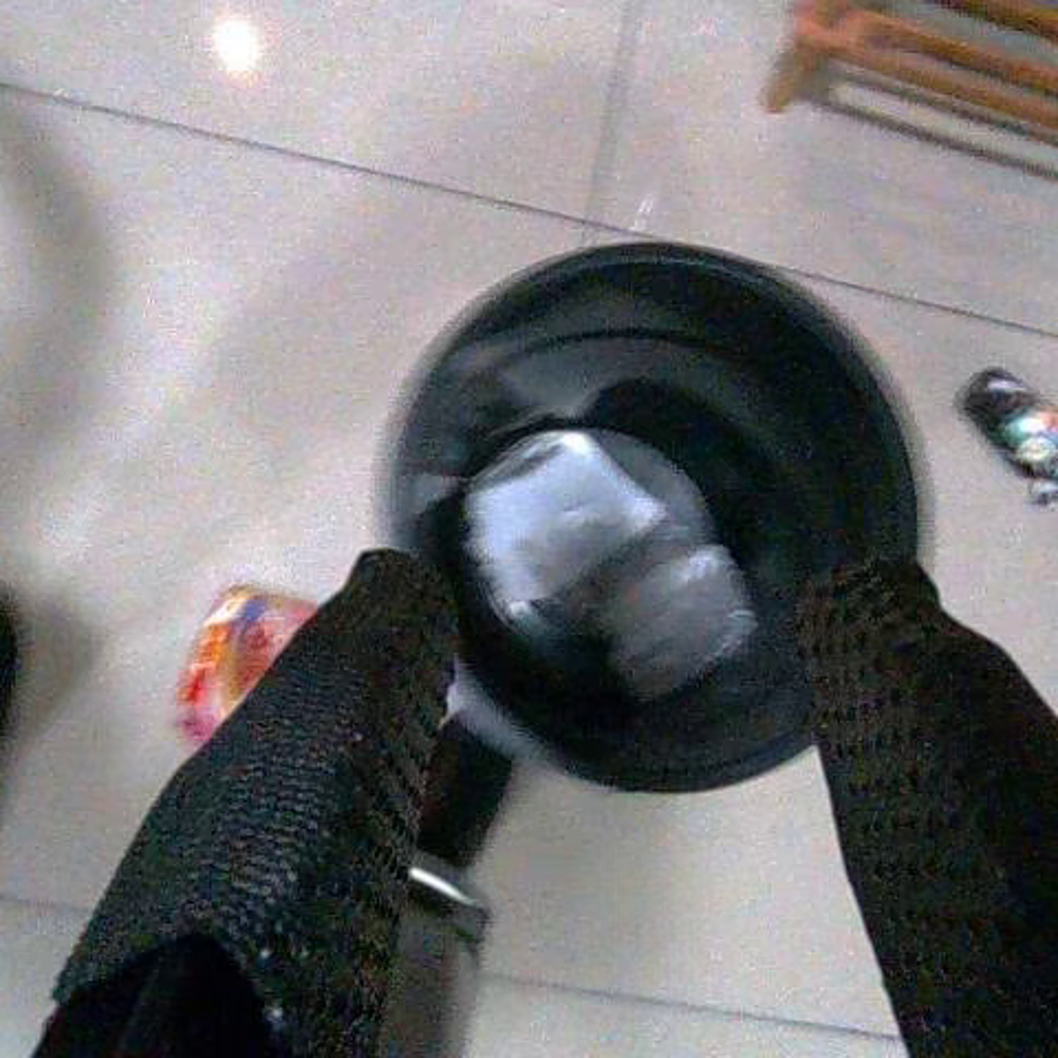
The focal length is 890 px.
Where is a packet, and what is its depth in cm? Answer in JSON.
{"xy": [232, 653], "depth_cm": 58.6}
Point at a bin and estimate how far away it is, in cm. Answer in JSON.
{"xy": [865, 474], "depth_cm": 43.1}
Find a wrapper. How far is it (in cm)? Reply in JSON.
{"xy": [1034, 437], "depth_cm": 67.0}
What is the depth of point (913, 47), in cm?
64.5
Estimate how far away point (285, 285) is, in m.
0.632
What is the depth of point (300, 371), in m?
0.625
